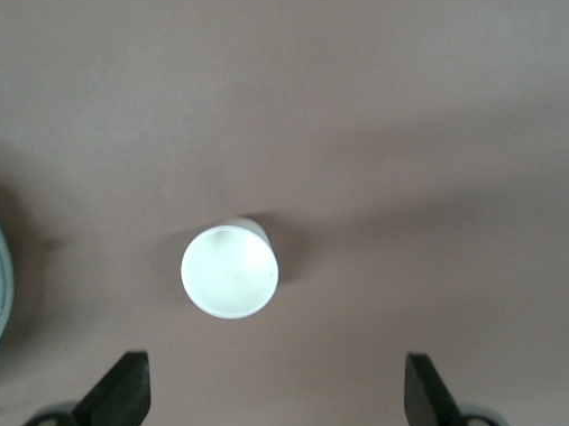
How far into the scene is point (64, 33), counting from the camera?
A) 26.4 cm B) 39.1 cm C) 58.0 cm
B
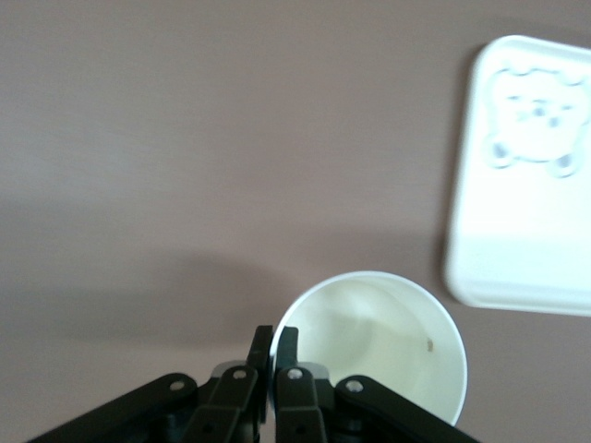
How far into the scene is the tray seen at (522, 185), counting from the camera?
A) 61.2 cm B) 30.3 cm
B
